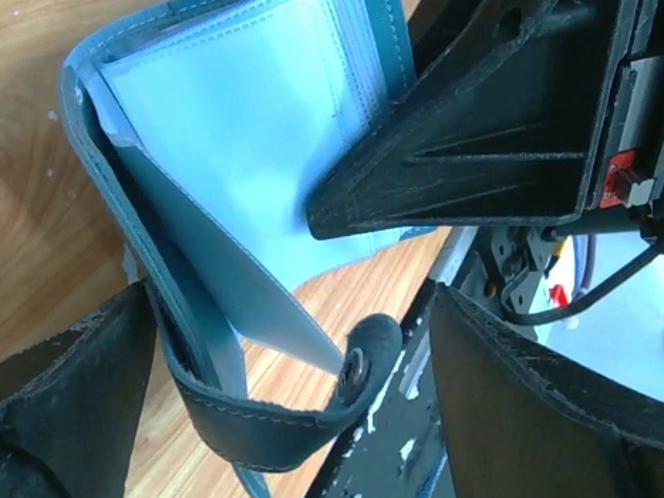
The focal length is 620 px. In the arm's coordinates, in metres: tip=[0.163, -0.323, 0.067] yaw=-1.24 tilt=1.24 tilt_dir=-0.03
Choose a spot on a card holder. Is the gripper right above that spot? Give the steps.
Card holder: at (219, 299)
Where the gripper would land: (280, 299)
Error right in the image: about -0.008 m
Error up in the image: about 0.001 m
Image right, in the arm's axes = (cos(yaw), sin(yaw)) = (cos(-1.24), sin(-1.24)) = (0.325, -0.946)
Image up, in the arm's axes = (-sin(yaw), cos(yaw)) = (0.946, 0.325)
Move = error right * image right + error up * image up = -0.008 * (0.325, -0.946) + 0.001 * (0.946, 0.325) = (-0.002, 0.008) m
Goal = tip + move = (0.163, -0.323) + (-0.002, 0.008) = (0.161, -0.315) m
Length of the move = sqrt((-0.002)^2 + 0.008^2) = 0.008 m
Lined up (within 0.02 m)? 0.008 < 0.02, so yes
